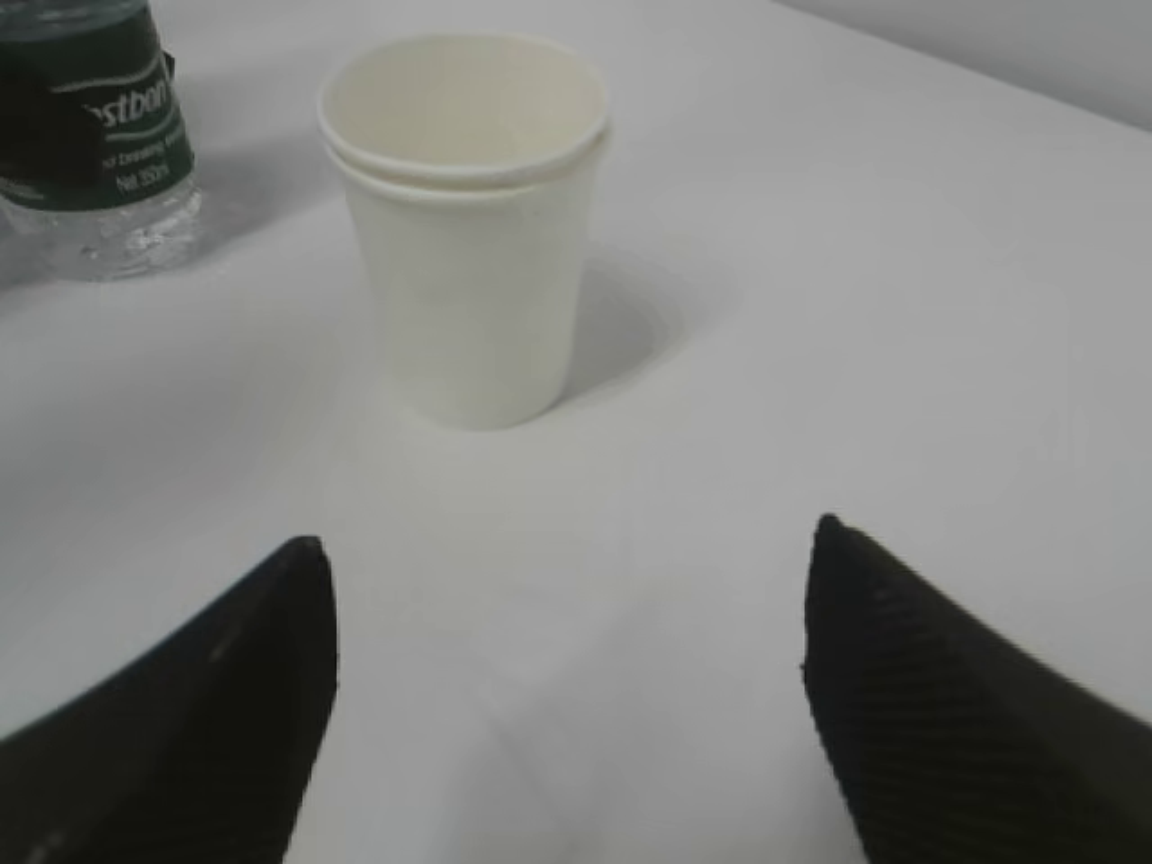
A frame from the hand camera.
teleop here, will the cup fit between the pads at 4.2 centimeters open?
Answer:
no
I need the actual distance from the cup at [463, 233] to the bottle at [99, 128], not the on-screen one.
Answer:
14.1 centimeters
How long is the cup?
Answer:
10.5 centimeters
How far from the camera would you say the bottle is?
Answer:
26.6 centimeters
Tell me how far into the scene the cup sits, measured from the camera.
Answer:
20.0 centimeters
